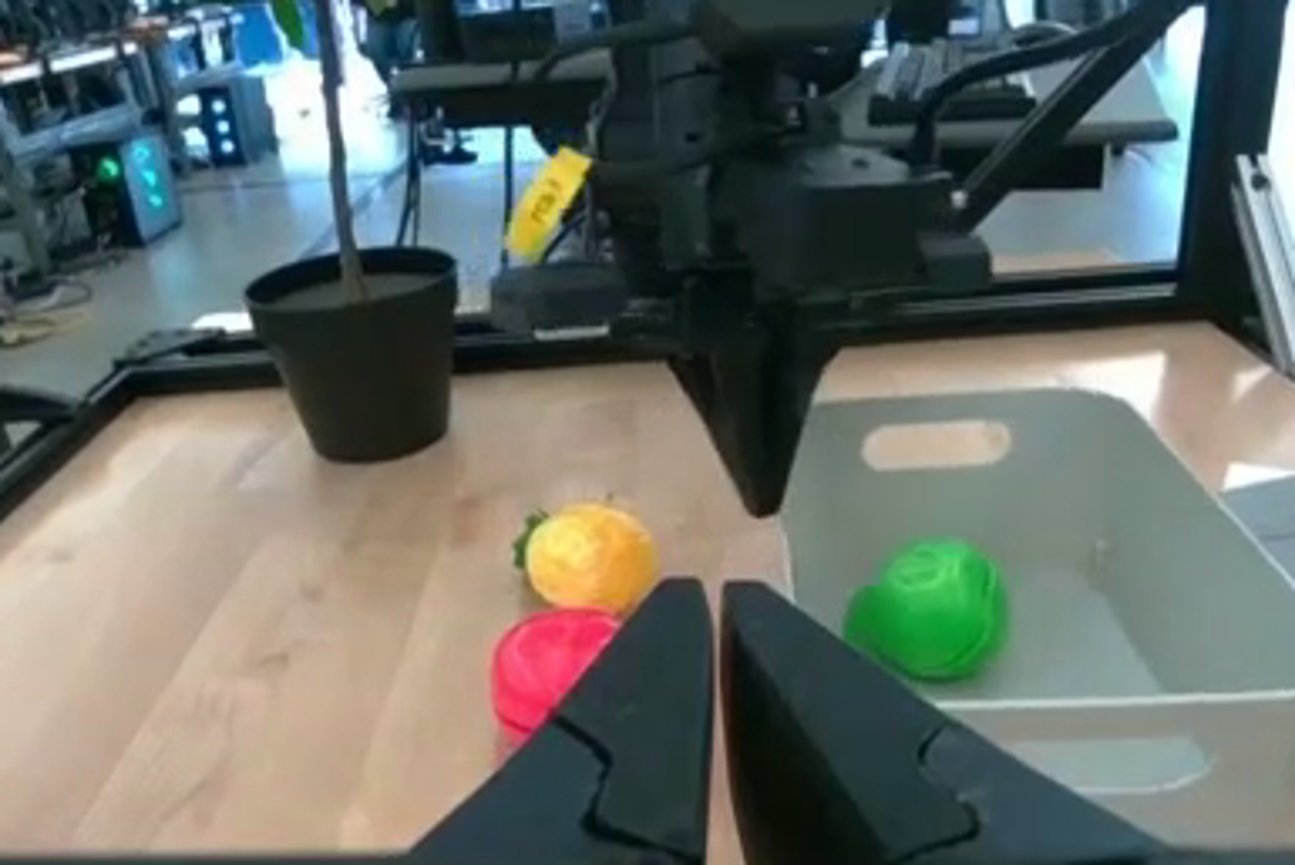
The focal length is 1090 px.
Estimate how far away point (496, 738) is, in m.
0.395
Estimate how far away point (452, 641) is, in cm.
45.3
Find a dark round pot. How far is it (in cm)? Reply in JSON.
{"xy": [361, 355], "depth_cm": 58.5}
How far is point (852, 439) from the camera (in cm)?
44.1
